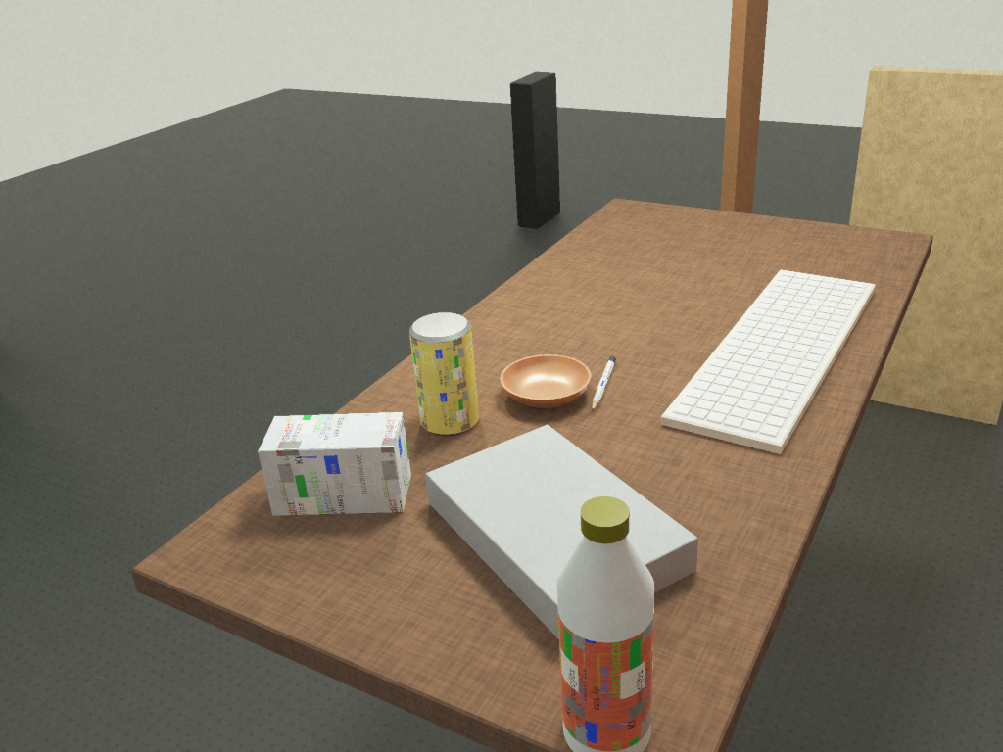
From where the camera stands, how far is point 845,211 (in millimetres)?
3716

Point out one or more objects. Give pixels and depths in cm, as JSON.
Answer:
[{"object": "can", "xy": [445, 373], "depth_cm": 95.7}, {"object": "bottle", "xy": [605, 634], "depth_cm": 56.5}]

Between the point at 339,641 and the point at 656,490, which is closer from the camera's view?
the point at 339,641

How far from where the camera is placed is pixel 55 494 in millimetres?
2317

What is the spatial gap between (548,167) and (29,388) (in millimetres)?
2081

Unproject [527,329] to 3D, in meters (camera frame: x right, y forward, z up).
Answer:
(0.035, 1.214, 0.062)

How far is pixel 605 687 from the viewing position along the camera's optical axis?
588mm

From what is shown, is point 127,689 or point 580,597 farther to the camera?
point 127,689

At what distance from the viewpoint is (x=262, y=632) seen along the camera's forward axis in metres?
0.769

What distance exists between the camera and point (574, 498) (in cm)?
82.7

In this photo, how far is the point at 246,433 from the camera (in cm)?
251.8

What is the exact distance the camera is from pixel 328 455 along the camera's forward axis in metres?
0.856

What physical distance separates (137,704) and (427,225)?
2.540 metres

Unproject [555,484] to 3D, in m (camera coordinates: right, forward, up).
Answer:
(0.051, 0.848, -0.101)

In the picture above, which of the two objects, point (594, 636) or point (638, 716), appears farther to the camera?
point (638, 716)

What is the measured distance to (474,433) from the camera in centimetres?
100.1

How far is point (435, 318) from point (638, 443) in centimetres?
25.3

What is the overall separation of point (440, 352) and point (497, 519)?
212mm
